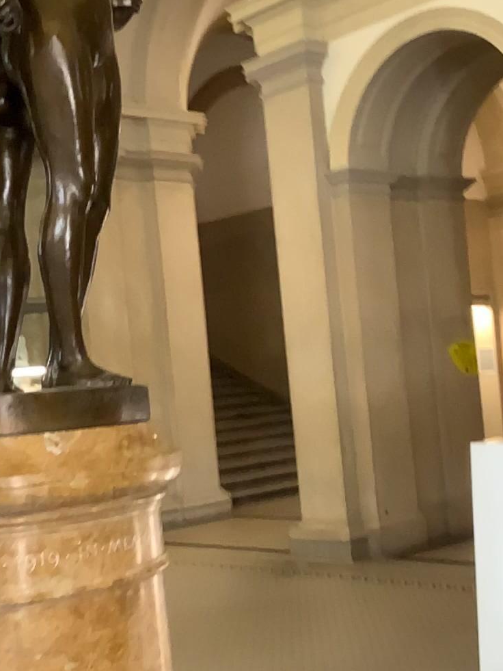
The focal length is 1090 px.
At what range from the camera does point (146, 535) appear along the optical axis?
5.29 ft

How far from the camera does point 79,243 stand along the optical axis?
1.69 metres

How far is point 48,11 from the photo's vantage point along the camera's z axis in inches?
63.6

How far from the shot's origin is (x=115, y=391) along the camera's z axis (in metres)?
1.59

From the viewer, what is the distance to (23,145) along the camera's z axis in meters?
1.67
